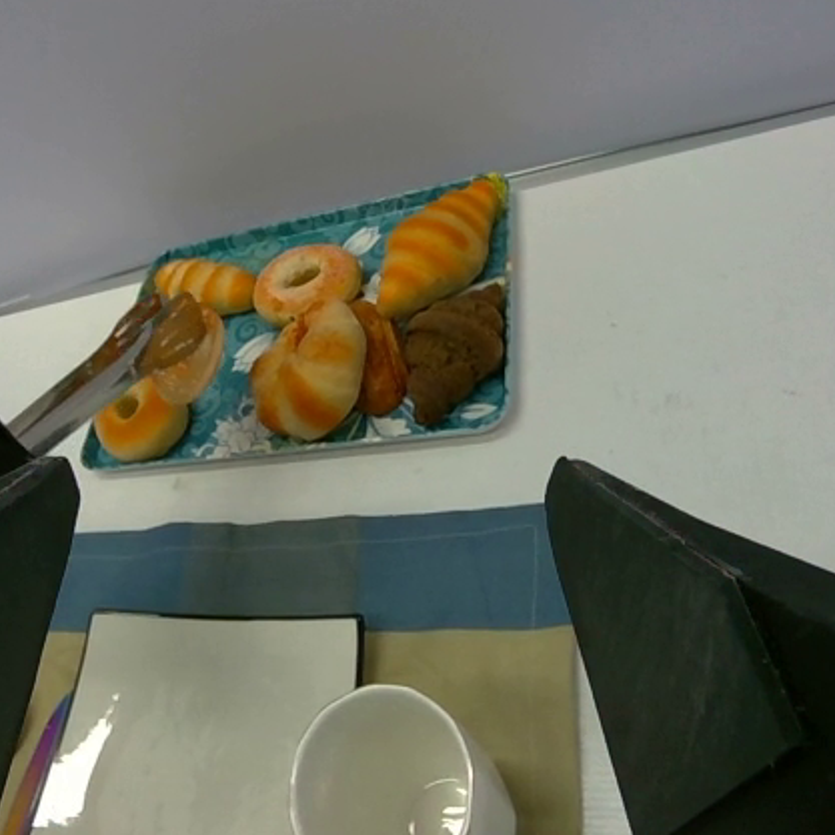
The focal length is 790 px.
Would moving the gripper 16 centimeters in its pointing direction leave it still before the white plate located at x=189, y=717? No
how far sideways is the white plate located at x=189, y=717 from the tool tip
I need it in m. 0.073 to the left
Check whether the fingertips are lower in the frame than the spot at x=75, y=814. No
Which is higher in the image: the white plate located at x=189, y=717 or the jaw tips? The jaw tips
